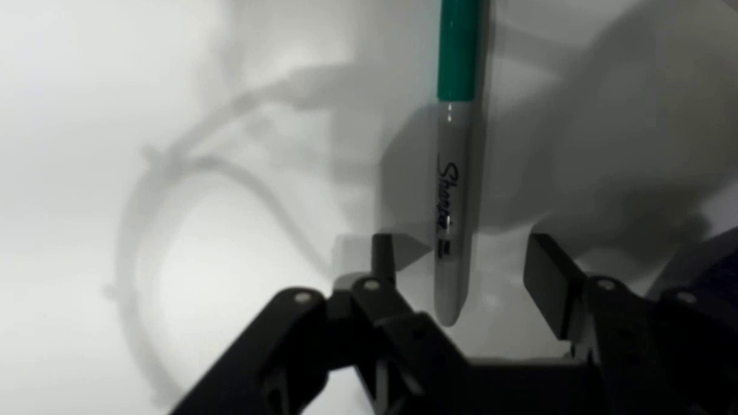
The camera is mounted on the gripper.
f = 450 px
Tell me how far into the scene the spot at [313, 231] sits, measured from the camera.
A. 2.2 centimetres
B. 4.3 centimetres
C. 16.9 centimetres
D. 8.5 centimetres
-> C
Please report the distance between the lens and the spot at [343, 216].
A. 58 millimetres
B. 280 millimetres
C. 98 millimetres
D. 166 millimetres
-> D
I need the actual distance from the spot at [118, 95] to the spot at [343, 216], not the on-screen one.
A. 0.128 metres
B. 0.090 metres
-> B
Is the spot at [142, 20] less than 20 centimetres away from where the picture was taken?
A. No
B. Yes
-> B
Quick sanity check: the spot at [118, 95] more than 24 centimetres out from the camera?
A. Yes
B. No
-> B
